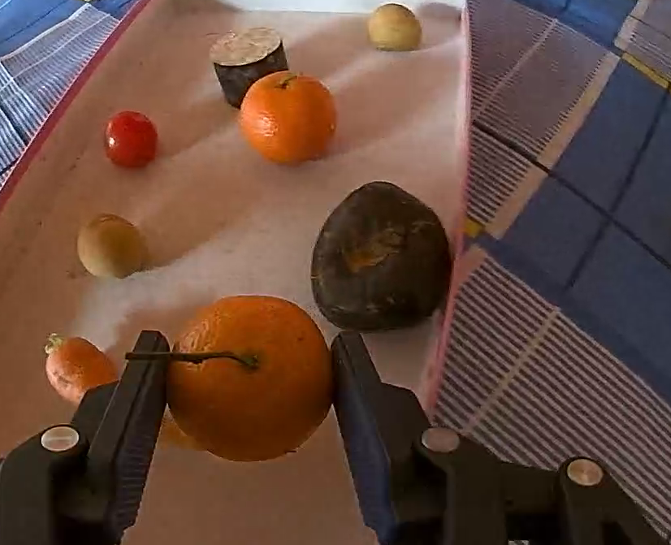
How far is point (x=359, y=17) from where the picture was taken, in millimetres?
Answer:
Approx. 247 mm
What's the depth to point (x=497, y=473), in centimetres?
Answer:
Approx. 7.3 cm
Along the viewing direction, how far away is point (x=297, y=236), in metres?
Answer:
Approx. 0.188 m
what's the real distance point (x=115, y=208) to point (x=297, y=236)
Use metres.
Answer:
Approx. 0.084 m
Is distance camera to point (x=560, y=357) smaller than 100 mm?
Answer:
No
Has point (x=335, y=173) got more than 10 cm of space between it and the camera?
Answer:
Yes
